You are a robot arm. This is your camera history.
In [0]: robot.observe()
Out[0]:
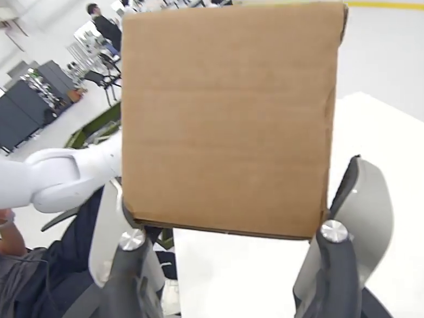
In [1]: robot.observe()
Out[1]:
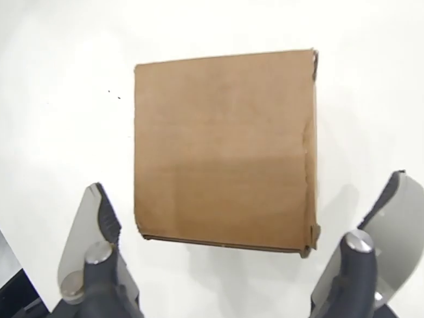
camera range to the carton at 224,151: 0.108 m.
